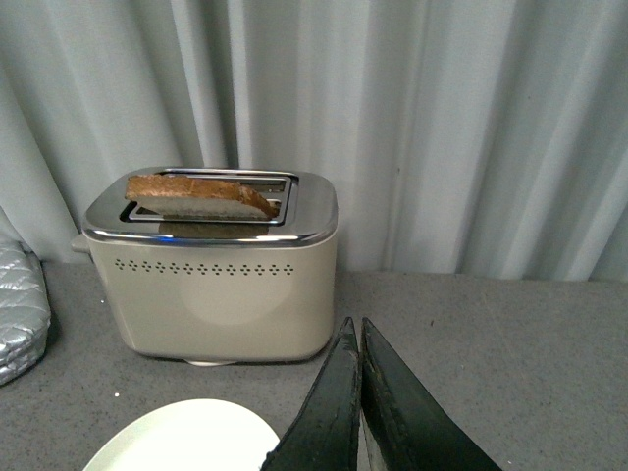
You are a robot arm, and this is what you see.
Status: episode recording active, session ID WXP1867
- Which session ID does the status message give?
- WXP1867
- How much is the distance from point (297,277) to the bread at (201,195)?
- approximately 12.6 centimetres
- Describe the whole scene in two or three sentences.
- A cream toaster with a shiny metal top stands on a dark grey surface, with a slice of bread resting on top of it. A round white plate-like object lies in front, next to the dark gripper fingers, and part of something silvery and quilted shows at the left edge. Pale grey curtains hang behind.
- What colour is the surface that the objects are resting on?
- Dark grey
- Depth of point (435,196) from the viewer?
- approximately 56.1 centimetres
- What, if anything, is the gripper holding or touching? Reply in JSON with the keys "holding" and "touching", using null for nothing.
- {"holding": null, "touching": null}
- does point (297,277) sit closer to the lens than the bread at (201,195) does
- no
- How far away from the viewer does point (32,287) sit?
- approximately 50.9 centimetres
